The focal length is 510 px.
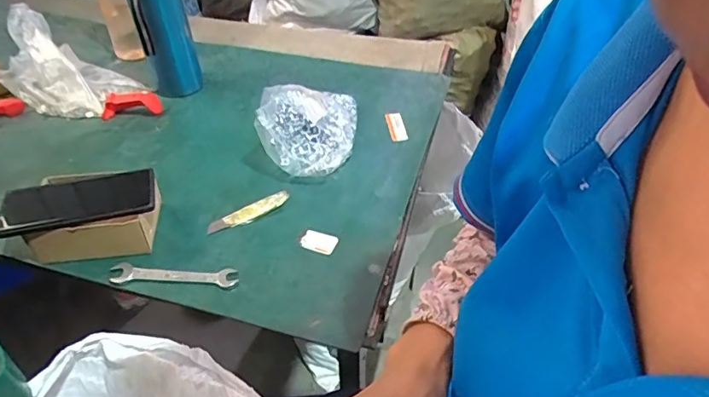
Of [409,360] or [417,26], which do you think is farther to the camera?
[417,26]

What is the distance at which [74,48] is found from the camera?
978mm

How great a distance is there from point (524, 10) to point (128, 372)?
3.475 ft

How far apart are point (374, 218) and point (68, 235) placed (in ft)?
1.17

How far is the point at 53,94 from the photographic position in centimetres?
82.6

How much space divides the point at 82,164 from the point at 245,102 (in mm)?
283

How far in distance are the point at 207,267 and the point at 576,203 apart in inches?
19.10

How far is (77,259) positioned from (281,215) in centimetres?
24.4

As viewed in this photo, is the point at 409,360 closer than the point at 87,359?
Yes

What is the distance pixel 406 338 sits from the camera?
376 millimetres

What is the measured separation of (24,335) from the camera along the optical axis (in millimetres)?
1124

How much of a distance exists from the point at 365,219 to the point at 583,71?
0.45m

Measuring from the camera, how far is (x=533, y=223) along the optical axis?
0.25 metres

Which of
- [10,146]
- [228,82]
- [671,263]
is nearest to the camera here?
[671,263]

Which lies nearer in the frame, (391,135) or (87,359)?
(87,359)

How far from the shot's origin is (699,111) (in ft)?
0.57

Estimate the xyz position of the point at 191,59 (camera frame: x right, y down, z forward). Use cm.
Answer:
(-30.1, -25.8, 94.3)

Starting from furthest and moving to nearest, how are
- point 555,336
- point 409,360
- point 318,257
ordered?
point 318,257, point 409,360, point 555,336

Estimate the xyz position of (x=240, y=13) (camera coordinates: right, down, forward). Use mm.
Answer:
(-561, -910, 2506)

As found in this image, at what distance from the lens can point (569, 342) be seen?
0.740ft

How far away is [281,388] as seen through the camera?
4.978ft

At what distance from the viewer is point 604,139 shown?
0.19 metres

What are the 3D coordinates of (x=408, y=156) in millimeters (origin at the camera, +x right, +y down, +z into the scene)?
(79, -62, 751)
